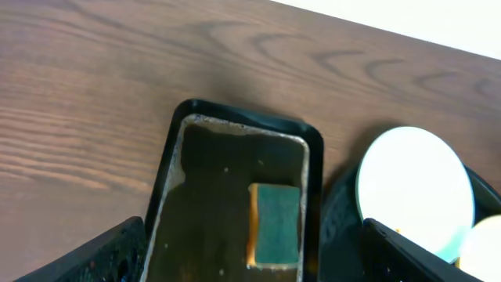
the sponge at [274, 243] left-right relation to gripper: right
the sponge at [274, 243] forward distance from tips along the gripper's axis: 12.9 cm
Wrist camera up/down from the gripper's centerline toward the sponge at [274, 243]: down
